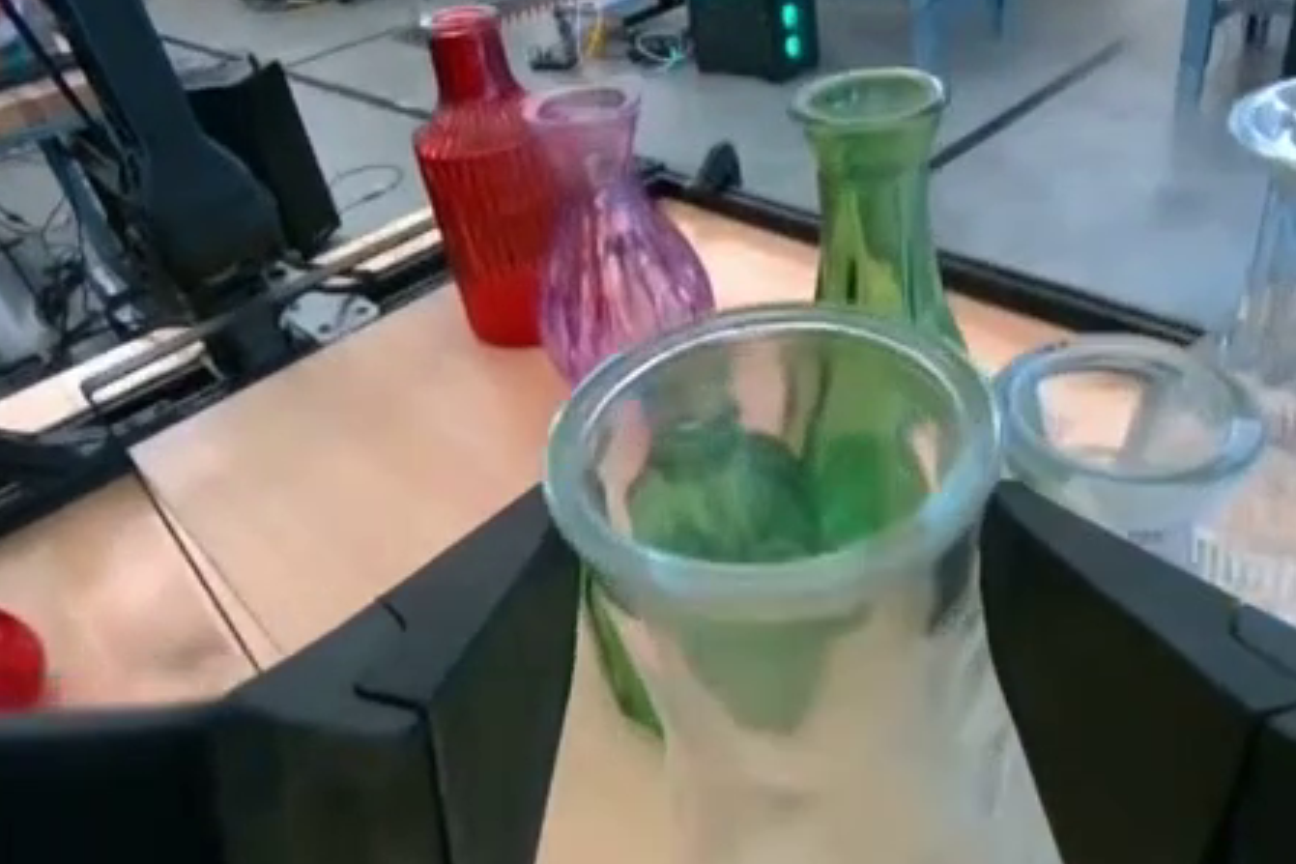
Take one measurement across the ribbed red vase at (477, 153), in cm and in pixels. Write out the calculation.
Real span ≈ 13.3 cm
Endpoints: (435, 12), (535, 343)
Apparent span = √((535 - 435)² + (343 - 12)²) = 346 px
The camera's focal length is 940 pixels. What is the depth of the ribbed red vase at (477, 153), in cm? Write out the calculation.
Depth = focal length × real span / apparent span = 940 × 13.3 / 346 = 36.1 cm
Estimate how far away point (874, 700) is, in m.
0.10
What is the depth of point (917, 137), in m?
0.21
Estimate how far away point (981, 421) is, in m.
0.10
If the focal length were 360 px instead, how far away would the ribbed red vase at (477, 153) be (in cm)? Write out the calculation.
Depth = focal length × real span / apparent span = 360 × 13.3 / 346 = 13.8 cm
